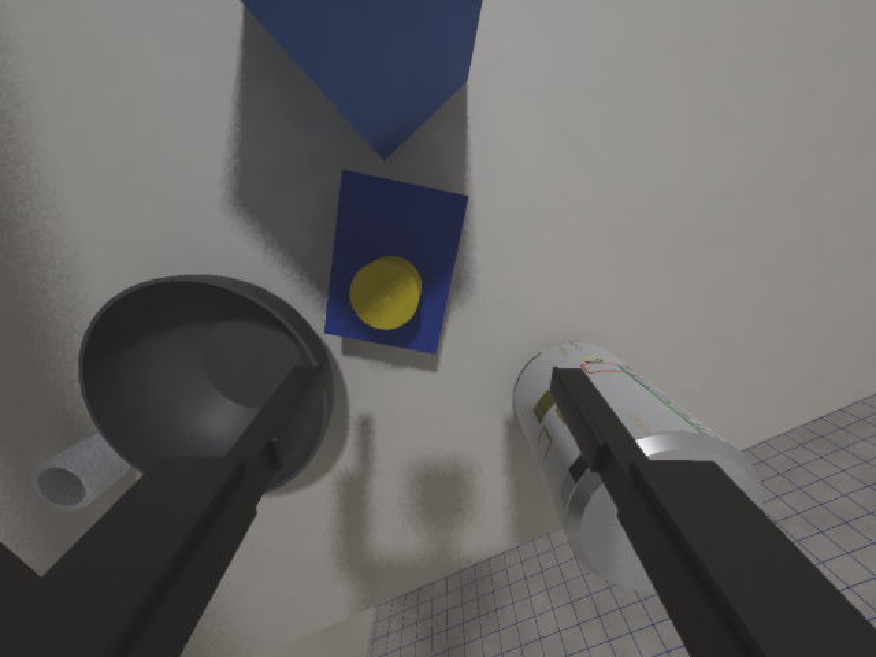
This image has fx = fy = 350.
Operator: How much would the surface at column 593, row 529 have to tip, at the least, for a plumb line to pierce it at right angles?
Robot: Approx. 0°
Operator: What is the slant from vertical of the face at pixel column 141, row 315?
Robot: Approx. 23°
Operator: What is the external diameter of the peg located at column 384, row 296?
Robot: Approx. 3 cm
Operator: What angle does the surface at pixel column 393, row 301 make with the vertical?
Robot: Approx. 90°
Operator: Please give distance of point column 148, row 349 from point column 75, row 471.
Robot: Approx. 9 cm
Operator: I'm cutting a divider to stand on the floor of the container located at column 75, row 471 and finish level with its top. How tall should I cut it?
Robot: Approx. 3 cm
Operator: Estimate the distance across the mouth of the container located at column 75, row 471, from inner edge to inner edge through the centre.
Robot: Approx. 3 cm
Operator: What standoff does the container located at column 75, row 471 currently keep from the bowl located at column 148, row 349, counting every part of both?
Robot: Approx. 5 cm
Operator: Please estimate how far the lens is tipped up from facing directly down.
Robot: Approx. 16°
